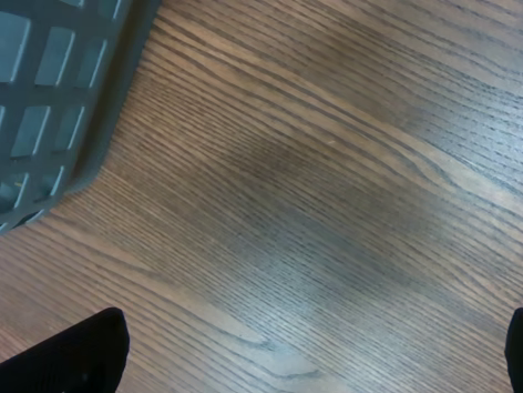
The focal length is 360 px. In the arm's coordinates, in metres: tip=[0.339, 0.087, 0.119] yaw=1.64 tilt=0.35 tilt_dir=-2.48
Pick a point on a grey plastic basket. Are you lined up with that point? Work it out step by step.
Grey plastic basket: pixel (42, 48)
Going straight down, the gripper lands at: (352, 221)
Error right in the picture: about -0.126 m
Error up in the picture: about 0.086 m
Picture right, in the arm's axes = (cos(yaw), sin(yaw)) = (cos(1.64), sin(1.64)) = (-0.069, 0.998)
Picture up, in the arm's axes = (-sin(yaw), cos(yaw)) = (-0.998, -0.069)
Move = error right * picture right + error up * picture up = -0.126 * (-0.069, 0.998) + 0.086 * (-0.998, -0.069) = (-0.077, -0.132) m
New position = tip + move = (0.339, 0.087) + (-0.077, -0.132) = (0.262, -0.045) m
Length of the move = sqrt((-0.077)^2 + (-0.132)^2) = 0.153 m
Lined up (within 0.02 m)? 0.153 >= 0.02, so no
